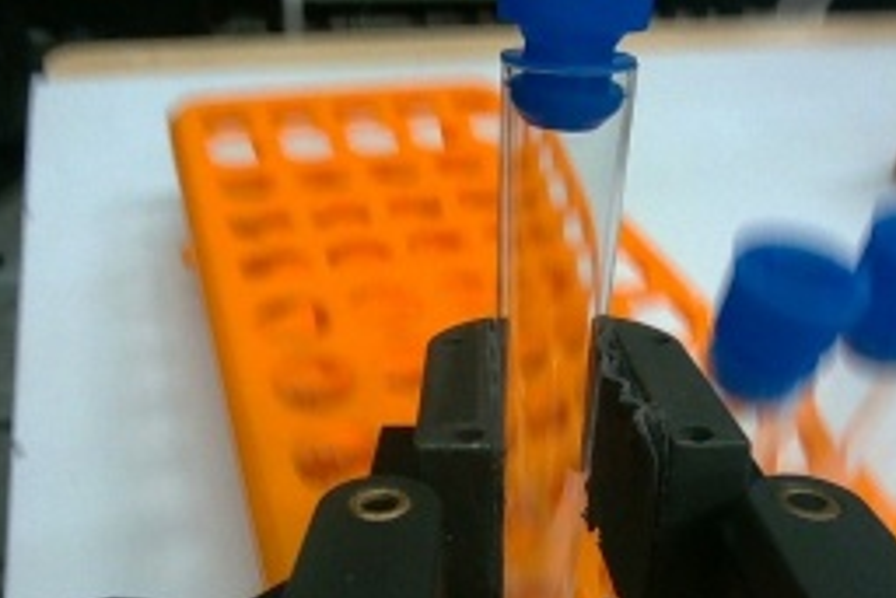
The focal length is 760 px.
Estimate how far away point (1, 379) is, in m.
1.07
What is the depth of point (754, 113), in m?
0.43
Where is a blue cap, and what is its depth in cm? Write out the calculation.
Pixel: (799, 299)
Opposite edges: (721, 303), (830, 342)
Apparent span = sqrt((830 - 721)^2 + (342 - 303)^2) = 116 px
Real span: about 1.4 cm
Depth = focal length * real span / apparent span = 760 * 1.4 / 116 = 9.2 cm
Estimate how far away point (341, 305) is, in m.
0.19
